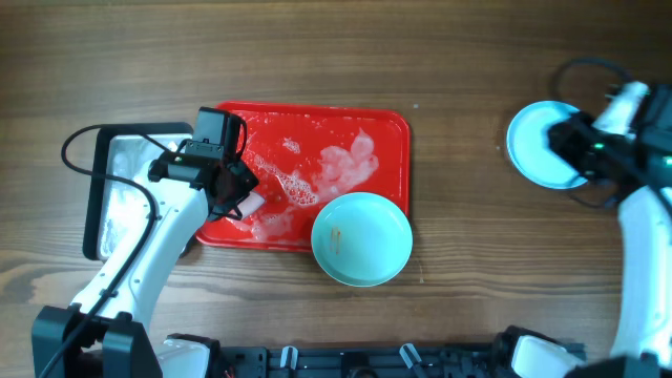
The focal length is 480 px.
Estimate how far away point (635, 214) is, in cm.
48.3
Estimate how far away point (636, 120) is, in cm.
55.9
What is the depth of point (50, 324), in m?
0.41
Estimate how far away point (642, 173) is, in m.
0.48
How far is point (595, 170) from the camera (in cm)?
61.6
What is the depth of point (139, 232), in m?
0.49
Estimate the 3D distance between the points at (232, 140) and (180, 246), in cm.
18.5
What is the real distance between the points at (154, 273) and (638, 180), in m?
0.49
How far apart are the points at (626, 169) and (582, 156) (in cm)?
13.0
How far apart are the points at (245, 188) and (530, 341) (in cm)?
46.7
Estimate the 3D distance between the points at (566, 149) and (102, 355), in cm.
62.1
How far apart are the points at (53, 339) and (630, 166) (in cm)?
57.8
